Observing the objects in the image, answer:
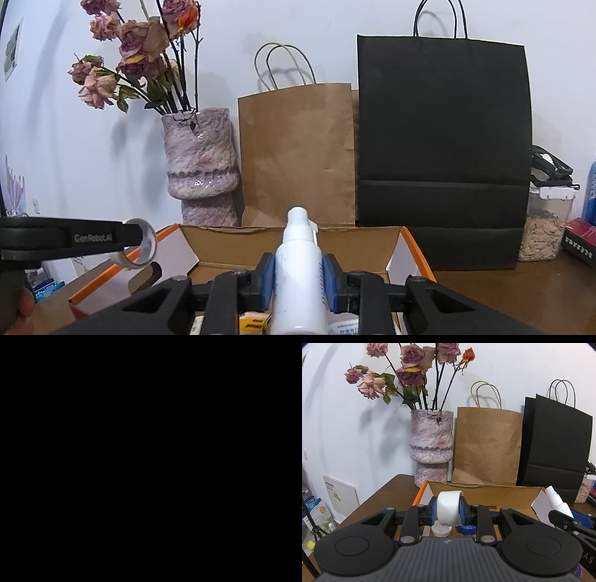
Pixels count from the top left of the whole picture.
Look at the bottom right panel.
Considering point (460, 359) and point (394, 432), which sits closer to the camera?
point (460, 359)

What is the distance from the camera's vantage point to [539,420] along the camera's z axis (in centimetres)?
30.2

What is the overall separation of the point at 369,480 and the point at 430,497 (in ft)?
1.55

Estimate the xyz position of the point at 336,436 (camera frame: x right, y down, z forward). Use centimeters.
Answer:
(-65.6, -17.2, 58.7)

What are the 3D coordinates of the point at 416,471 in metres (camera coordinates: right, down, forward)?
(-0.100, 0.017, 0.428)

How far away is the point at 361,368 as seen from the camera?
0.29 metres

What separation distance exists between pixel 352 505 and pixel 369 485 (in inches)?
11.44

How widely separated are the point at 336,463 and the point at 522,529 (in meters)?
0.95

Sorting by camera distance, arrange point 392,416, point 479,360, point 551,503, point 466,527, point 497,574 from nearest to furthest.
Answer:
point 497,574
point 551,503
point 466,527
point 479,360
point 392,416

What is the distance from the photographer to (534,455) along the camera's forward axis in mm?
329

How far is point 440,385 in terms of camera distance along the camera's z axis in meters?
0.42

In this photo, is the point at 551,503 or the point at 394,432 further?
the point at 394,432

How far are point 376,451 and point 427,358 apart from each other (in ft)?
1.52

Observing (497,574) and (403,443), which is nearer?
(497,574)

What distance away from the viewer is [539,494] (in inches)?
12.87

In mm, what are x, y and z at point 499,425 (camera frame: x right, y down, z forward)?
(149, -117, 373)

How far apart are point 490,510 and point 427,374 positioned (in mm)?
489

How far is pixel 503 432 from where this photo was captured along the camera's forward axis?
0.37 meters

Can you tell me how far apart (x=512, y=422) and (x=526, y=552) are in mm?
391

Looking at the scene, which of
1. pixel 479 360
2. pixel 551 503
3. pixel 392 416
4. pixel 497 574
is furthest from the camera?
pixel 392 416

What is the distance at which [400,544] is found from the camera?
5.5 cm

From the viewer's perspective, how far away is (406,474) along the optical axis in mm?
561

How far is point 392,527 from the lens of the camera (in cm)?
7.9
